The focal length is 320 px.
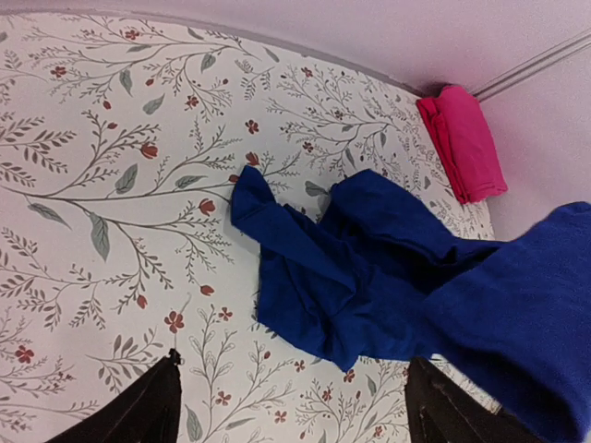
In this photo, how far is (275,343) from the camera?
27.7cm

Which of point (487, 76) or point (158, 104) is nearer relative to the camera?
point (158, 104)

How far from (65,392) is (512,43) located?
0.86 m

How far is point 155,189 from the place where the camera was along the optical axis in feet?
0.83

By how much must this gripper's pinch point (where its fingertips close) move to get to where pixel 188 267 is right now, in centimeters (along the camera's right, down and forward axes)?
(-8.7, -1.0, 15.9)

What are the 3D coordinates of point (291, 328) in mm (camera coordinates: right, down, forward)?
(-1, 103, 280)

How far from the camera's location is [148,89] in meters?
0.27

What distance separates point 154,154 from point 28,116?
0.418 feet

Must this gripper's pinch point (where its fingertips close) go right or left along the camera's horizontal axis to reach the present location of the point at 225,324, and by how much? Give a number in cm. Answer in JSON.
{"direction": "left", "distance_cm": 5.8}

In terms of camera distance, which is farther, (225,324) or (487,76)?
(487,76)

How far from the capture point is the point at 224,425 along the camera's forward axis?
0.745ft

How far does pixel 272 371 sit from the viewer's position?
0.27 m

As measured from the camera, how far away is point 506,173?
667 mm

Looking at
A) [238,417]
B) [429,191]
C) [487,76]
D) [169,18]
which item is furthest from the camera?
[487,76]

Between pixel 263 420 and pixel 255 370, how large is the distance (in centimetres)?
5.0

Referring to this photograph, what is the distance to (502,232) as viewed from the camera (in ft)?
2.24

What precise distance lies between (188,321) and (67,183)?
0.15 metres

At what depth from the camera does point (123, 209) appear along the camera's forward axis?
9.19 inches

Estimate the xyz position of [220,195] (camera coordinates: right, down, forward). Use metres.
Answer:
(-0.067, -0.021, 0.287)

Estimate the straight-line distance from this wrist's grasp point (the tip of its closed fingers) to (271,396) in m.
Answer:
0.20

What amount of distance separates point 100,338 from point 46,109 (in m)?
0.20

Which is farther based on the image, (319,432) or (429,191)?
(429,191)

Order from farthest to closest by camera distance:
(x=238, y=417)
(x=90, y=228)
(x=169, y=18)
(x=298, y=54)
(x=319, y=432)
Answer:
(x=298, y=54)
(x=169, y=18)
(x=319, y=432)
(x=238, y=417)
(x=90, y=228)

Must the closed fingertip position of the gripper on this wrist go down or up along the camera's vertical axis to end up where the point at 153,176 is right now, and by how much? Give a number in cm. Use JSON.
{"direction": "up", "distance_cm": 8.7}

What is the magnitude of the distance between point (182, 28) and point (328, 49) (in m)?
0.24

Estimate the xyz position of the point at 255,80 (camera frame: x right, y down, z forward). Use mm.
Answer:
(-45, -163, 351)

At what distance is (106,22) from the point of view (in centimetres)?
25.7
